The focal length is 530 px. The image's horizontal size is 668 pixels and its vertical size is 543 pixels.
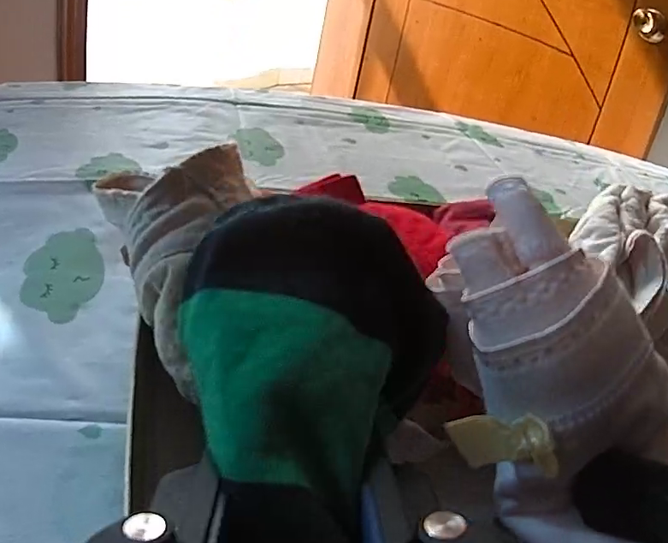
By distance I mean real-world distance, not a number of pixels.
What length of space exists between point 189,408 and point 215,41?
270.8 cm

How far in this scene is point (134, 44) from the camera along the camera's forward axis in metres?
2.258

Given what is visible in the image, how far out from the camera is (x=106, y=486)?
0.145 meters

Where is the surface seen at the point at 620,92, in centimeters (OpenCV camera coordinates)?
(52.5, -32.8, 81.1)

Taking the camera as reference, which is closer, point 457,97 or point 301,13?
point 457,97

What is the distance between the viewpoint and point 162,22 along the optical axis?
2.298 m

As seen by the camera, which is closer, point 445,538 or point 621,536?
point 445,538

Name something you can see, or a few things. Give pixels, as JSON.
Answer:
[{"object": "pink roll", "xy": [567, 361]}]

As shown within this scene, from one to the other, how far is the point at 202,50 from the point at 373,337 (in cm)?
274.4

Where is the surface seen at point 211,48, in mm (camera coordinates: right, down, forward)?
(-621, -1173, 2511)

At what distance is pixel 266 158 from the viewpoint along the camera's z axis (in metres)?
0.360

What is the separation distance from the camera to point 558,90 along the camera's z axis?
0.905 meters

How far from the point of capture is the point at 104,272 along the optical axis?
0.226m

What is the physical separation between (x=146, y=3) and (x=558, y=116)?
2.107 meters

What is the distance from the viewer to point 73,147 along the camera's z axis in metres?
0.321

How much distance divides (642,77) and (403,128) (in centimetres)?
60.8

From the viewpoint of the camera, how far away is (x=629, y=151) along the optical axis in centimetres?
83.5

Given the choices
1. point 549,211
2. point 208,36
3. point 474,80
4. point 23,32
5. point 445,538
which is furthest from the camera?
point 208,36
